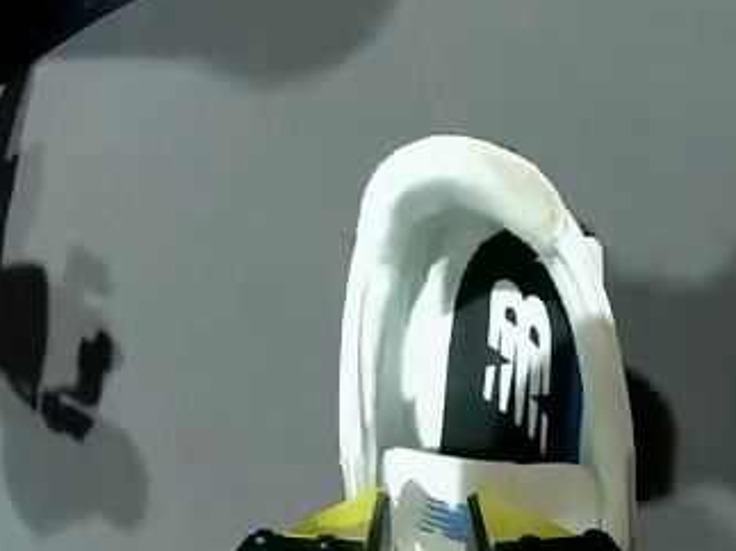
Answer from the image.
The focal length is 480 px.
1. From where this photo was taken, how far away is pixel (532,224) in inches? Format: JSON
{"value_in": 4.1}
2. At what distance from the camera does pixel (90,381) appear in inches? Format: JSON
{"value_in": 11.6}
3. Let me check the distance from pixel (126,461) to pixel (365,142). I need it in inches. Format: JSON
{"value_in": 9.8}
